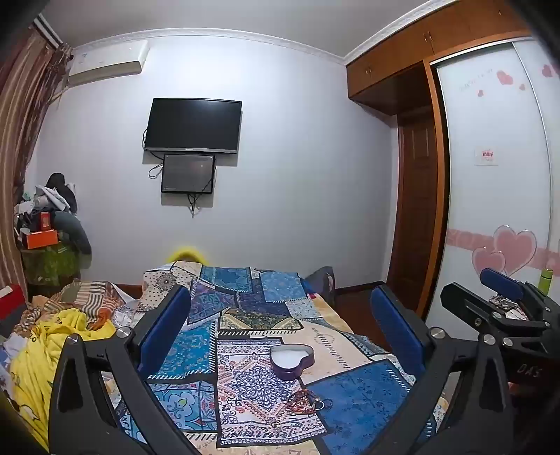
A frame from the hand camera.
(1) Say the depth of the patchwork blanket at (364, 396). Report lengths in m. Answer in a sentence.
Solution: The camera's distance to the patchwork blanket at (364, 396) comes out to 0.28 m.
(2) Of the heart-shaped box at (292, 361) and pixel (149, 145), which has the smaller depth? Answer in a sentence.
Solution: Between the heart-shaped box at (292, 361) and pixel (149, 145), the one more in the foreground is the heart-shaped box at (292, 361).
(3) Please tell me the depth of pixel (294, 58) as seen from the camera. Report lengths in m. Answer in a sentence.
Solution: The z-distance from the camera to pixel (294, 58) is 1.61 m.
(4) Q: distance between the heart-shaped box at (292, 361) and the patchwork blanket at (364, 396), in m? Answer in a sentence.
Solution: The heart-shaped box at (292, 361) and the patchwork blanket at (364, 396) are 0.17 m apart.
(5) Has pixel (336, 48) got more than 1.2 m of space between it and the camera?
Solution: yes
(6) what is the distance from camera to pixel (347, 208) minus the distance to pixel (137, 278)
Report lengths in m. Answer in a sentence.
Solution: Seen from the camera, pixel (347, 208) lies further off than pixel (137, 278) by about 0.56 m.
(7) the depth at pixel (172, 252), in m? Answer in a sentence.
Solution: Pixel (172, 252) has a depth from the camera of 1.51 m.
